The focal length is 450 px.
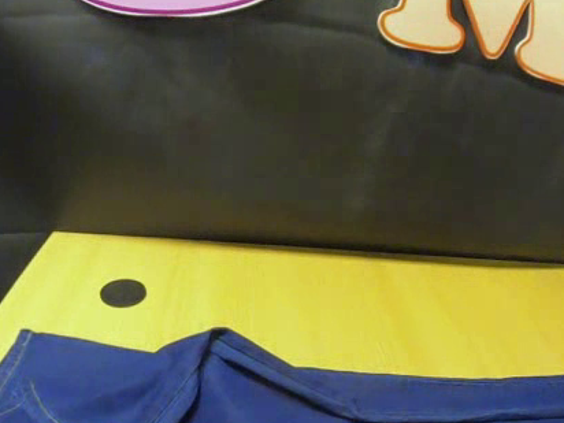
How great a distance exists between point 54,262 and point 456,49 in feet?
1.918

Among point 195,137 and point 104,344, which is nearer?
point 104,344

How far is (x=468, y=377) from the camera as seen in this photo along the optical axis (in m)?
0.406

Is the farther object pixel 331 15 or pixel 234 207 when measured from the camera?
pixel 234 207

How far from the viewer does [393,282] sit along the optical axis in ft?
1.844

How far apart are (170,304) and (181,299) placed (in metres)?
0.017

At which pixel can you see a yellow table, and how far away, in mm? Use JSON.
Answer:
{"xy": [397, 303], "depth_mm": 519}

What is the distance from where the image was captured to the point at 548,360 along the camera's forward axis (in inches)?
17.20

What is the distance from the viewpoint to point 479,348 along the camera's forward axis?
453 mm

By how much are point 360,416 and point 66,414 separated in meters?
0.243

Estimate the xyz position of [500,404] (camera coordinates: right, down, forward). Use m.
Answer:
(0.218, 0.200, 0.347)

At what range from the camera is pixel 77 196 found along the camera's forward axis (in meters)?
0.533

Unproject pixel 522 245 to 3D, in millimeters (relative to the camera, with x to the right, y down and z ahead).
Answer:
(379, 48, 614)

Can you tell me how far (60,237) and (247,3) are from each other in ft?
1.421

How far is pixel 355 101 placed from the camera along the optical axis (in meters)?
0.481

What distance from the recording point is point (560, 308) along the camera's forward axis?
54.1 centimetres

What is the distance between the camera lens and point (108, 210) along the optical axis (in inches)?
21.75
